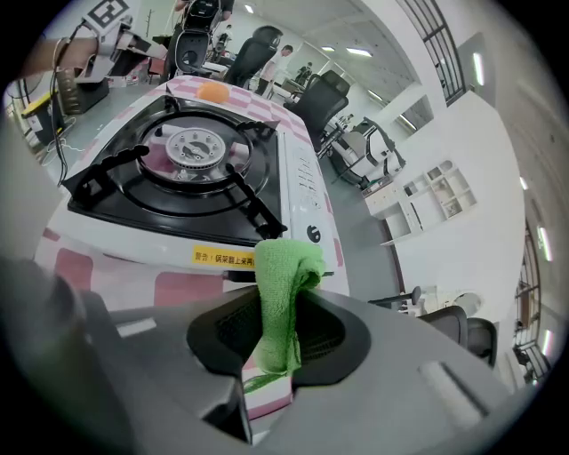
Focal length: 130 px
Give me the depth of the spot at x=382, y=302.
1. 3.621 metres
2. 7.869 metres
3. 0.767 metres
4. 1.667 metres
3
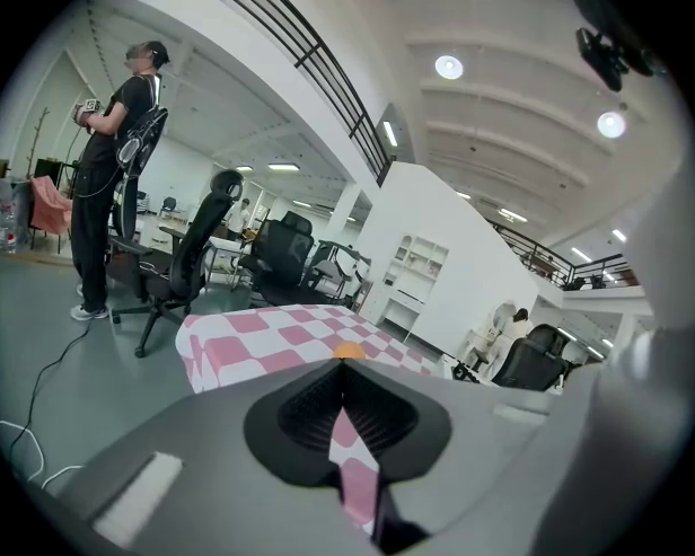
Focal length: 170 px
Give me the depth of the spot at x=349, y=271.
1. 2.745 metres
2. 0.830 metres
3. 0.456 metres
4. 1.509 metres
1
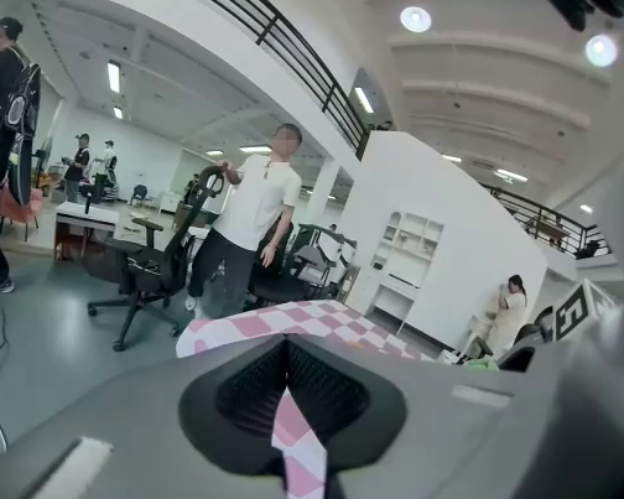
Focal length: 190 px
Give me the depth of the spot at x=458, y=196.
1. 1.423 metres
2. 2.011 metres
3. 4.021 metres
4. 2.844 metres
4
